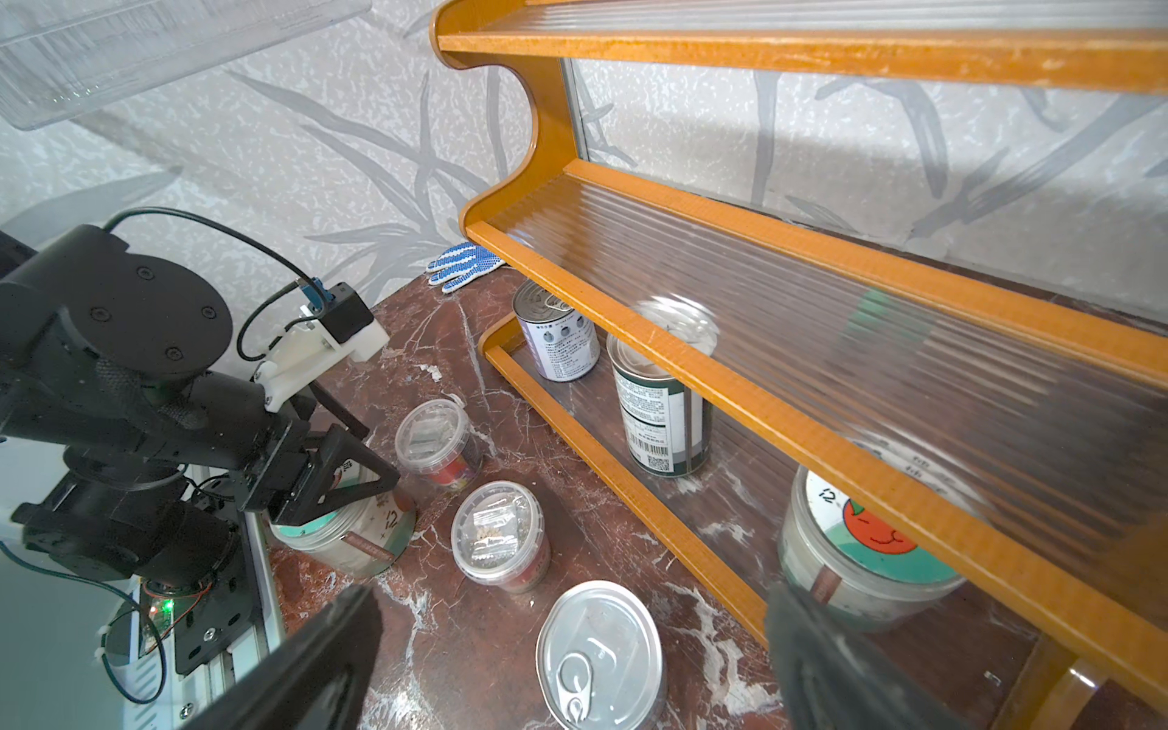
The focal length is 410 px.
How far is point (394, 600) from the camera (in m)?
0.357
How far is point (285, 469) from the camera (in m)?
0.276
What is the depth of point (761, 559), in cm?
30.8
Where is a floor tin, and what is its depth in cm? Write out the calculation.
Pixel: (599, 650)
Edge pixels: (535, 655), (663, 655)
Apparent span = 663 - 535 = 128 px
True span ≈ 7.7 cm
Distance from the camera = focal length * true span / apparent span = 410 * 7.7 / 128 = 24.7 cm
